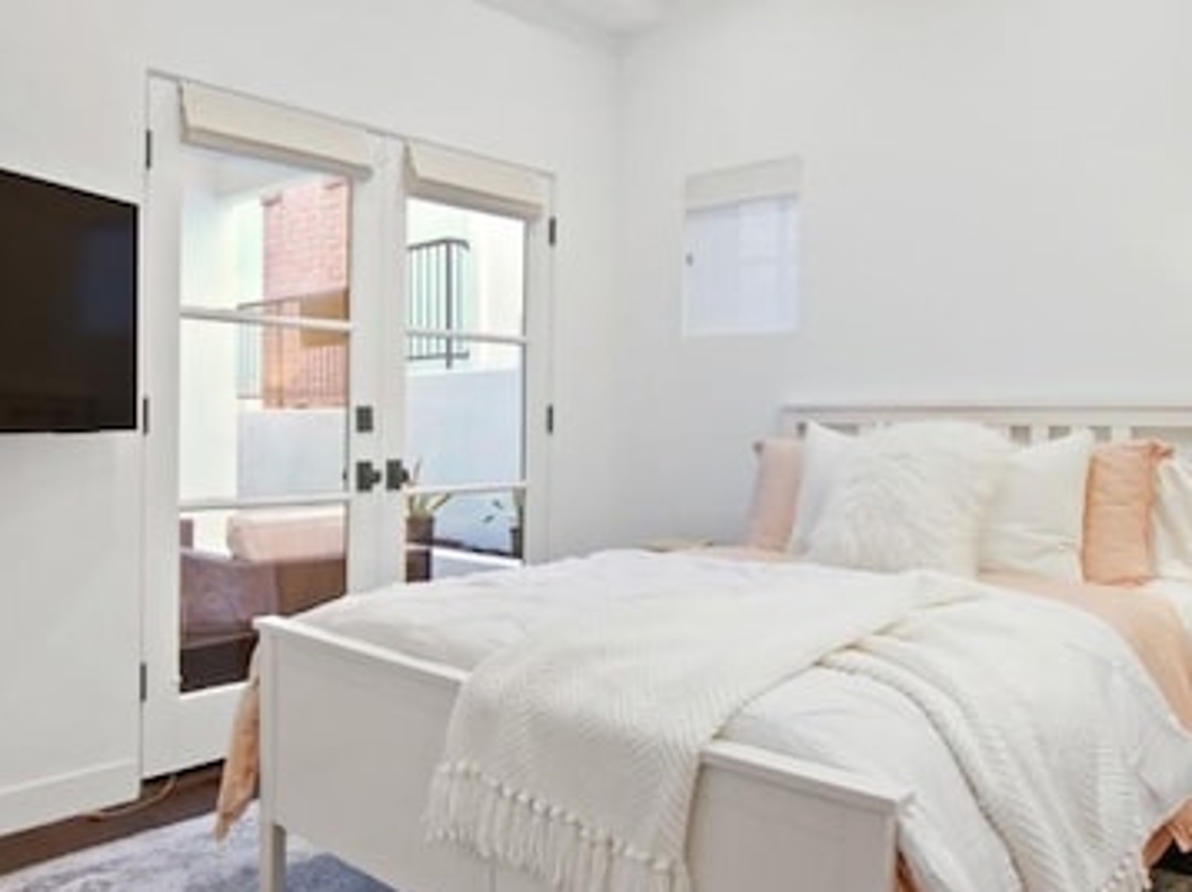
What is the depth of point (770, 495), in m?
3.484
